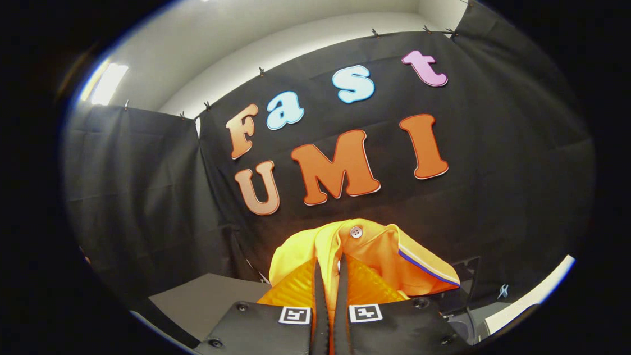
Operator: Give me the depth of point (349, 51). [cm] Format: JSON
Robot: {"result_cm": 75.2}
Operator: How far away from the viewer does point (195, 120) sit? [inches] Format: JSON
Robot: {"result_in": 43.0}
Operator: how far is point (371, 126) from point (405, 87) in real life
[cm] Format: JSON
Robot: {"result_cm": 28.4}
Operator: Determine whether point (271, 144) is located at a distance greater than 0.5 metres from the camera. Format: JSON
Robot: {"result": true}
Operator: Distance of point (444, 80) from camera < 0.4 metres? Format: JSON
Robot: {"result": false}
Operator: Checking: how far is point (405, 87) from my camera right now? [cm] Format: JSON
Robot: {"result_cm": 66.4}
